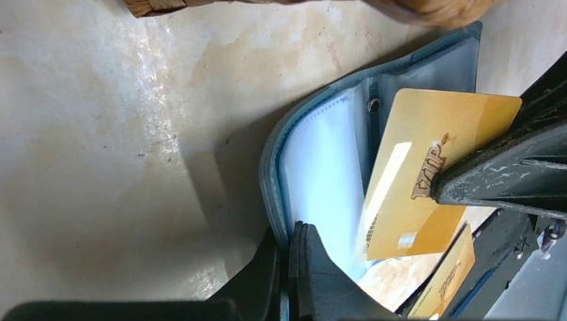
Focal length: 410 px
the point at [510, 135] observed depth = 161mm
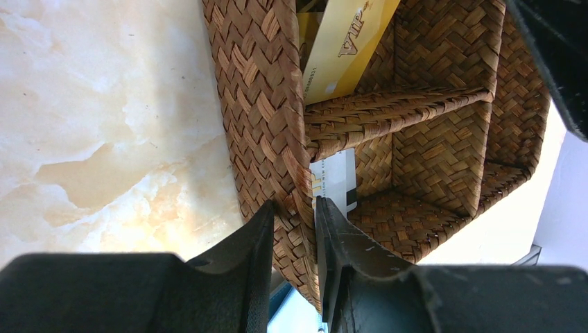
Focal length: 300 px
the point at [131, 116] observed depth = 146mm
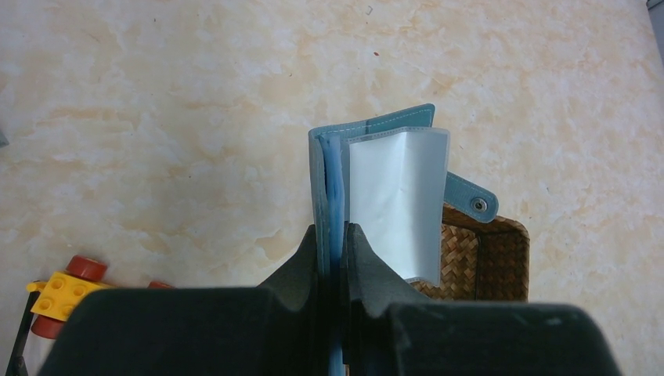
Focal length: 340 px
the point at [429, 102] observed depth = 456mm
